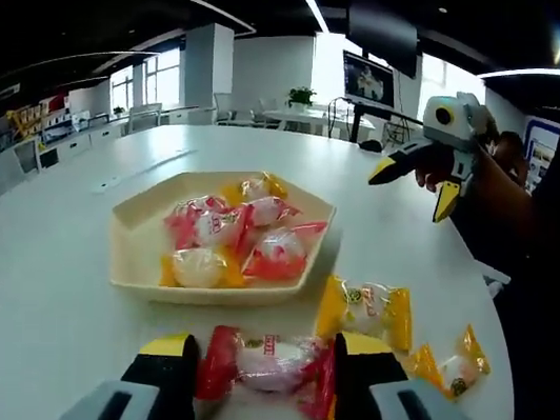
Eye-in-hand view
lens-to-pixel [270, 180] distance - 25.0cm
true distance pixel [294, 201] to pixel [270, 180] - 3.8cm
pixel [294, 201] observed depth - 23.7cm
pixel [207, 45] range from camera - 313.4cm
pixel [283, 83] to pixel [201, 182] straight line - 451.1cm
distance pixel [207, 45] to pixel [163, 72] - 188.2cm
